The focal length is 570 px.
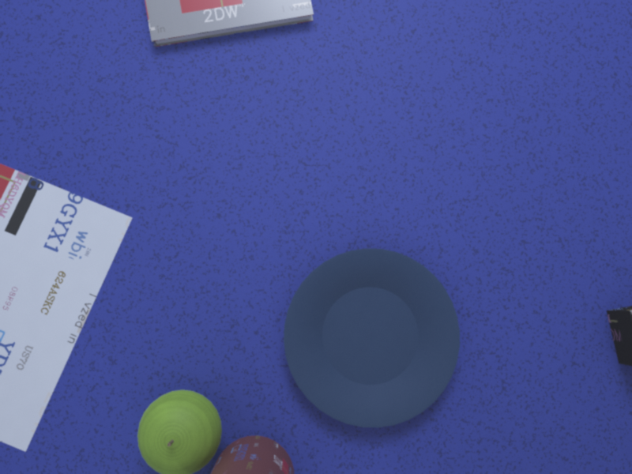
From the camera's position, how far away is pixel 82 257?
484mm

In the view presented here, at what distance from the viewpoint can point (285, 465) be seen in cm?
42.5

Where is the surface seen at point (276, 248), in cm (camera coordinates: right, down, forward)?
(-3.4, 1.0, 49.1)

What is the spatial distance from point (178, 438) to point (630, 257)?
0.41 metres

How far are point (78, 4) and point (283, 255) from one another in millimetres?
294

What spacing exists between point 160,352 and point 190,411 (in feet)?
0.24

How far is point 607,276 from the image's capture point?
49.9cm

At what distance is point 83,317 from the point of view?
47.8 centimetres

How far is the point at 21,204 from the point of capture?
1.601 feet

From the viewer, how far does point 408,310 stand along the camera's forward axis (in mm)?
485

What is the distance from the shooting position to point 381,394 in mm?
471

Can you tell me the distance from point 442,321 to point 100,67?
14.69 inches

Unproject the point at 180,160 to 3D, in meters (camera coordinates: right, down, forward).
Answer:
(-0.119, -0.067, 0.498)

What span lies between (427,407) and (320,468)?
103 millimetres

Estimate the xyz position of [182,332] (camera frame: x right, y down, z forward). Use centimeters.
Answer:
(-11.4, 8.1, 48.0)

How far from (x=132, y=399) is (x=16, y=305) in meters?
0.13

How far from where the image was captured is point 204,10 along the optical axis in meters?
0.50

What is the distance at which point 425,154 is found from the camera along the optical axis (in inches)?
19.93
